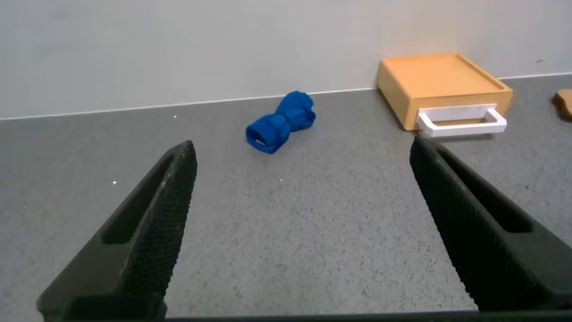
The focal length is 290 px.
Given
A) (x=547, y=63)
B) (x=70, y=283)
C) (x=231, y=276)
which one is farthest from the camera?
(x=547, y=63)

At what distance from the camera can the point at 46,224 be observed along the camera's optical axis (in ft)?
1.55

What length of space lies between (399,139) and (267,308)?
0.41m

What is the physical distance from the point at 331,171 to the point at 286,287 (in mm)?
230

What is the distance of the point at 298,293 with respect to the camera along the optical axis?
352 millimetres

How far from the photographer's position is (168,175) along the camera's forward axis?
93 millimetres

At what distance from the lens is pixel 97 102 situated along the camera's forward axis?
76.2 centimetres

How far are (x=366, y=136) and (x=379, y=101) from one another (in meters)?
0.15

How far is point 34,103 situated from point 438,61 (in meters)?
1.04

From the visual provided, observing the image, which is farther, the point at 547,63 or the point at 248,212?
the point at 547,63

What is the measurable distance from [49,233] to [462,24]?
36.57 inches

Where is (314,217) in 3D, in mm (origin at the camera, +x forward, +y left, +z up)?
(442, -52, -89)

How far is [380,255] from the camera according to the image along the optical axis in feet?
1.26

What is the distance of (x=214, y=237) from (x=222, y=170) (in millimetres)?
152

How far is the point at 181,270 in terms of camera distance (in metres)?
0.39

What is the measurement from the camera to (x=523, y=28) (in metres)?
0.68

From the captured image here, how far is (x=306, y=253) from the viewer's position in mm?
395

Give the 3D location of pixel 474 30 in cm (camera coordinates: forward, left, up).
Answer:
(67.6, -45.9, 30.5)

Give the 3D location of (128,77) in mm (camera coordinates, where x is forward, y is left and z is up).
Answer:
(724, 384, 208)

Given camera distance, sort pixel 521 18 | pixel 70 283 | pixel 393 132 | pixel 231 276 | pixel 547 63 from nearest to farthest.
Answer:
pixel 70 283 → pixel 231 276 → pixel 393 132 → pixel 521 18 → pixel 547 63

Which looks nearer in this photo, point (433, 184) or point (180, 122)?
point (433, 184)

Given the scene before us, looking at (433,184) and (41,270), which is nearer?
(433,184)

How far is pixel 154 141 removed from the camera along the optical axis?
64.2 centimetres
